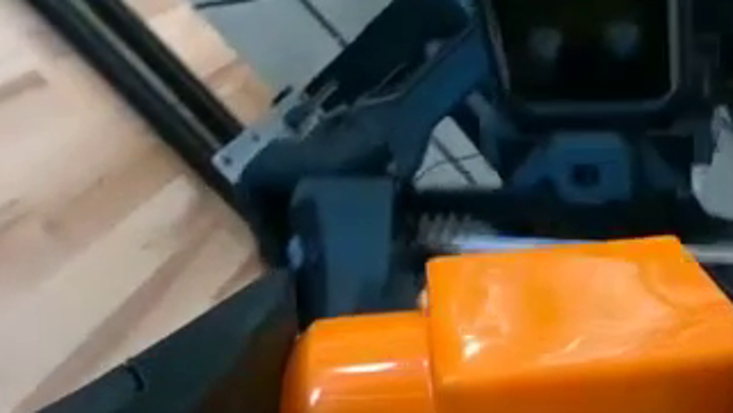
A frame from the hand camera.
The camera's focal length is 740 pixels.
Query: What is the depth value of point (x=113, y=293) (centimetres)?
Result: approximately 52.8 cm
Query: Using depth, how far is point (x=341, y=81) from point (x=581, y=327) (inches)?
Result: approximately 42.5 in
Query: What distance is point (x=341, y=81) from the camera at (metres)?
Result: approximately 1.147 m
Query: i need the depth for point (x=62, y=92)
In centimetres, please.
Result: approximately 59.9 cm
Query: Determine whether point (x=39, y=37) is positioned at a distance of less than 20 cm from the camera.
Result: no
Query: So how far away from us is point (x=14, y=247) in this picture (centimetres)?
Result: approximately 49.8 cm
